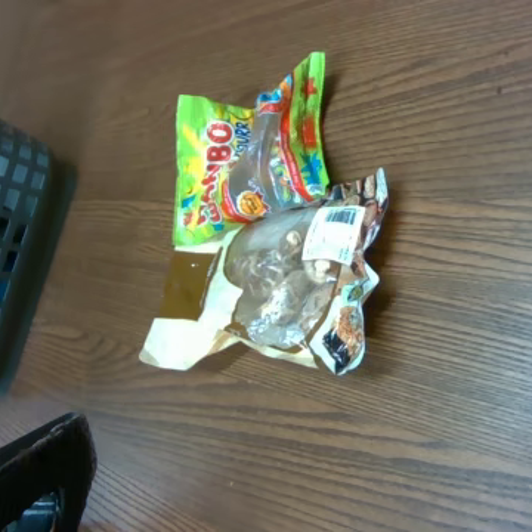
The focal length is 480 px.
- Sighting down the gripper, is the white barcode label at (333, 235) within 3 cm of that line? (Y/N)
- N
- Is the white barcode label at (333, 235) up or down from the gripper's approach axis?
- down
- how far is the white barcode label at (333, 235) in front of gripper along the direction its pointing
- 10.1 in
